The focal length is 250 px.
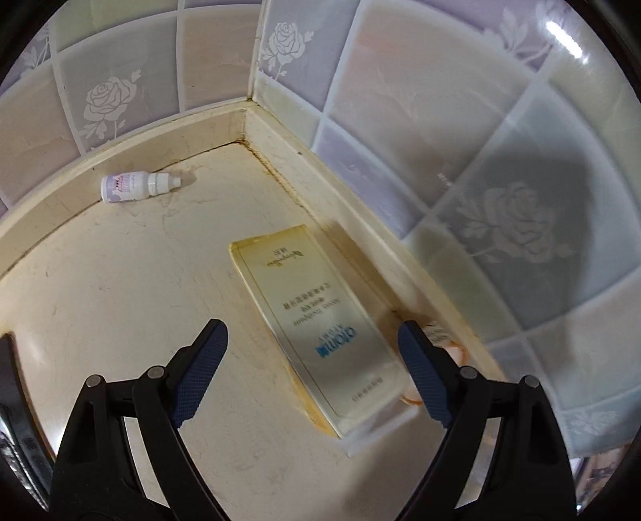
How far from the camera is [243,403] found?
13.0 cm

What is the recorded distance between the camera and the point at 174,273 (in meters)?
0.158

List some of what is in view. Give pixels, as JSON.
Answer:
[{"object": "round orange-rimmed lid", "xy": [456, 354]}, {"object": "small white bottle", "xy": [136, 186]}, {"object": "yellow carton", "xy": [316, 332]}]

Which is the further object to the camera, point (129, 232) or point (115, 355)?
point (129, 232)

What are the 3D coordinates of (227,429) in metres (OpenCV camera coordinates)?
(-0.055, 0.106, 0.119)

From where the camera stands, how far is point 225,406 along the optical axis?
0.413ft

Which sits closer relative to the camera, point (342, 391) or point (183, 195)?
point (342, 391)

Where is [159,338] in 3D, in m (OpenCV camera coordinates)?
(-0.105, 0.053, 0.134)

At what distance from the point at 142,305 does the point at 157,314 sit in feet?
0.048

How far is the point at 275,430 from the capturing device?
0.412 ft

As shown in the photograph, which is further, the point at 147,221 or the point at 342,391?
the point at 147,221

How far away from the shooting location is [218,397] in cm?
12.8

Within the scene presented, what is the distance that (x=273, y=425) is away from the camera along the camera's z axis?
127 mm

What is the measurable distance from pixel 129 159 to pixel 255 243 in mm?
168

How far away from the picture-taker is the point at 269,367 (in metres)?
0.146

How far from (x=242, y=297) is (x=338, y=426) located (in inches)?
4.14

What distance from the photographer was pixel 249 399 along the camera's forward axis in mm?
132

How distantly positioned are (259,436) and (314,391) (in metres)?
0.060
